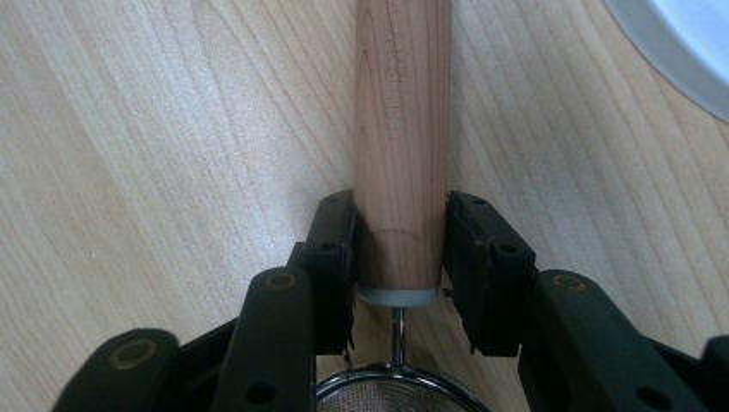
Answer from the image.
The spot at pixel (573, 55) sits 10.6 centimeters from the camera.
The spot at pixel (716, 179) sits 11.0 centimeters from the camera.
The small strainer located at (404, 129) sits 8.0 centimeters from the camera.
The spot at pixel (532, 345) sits 6.9 centimeters from the camera.
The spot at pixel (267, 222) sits 11.1 centimeters from the camera.
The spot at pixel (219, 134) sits 10.8 centimeters from the camera.
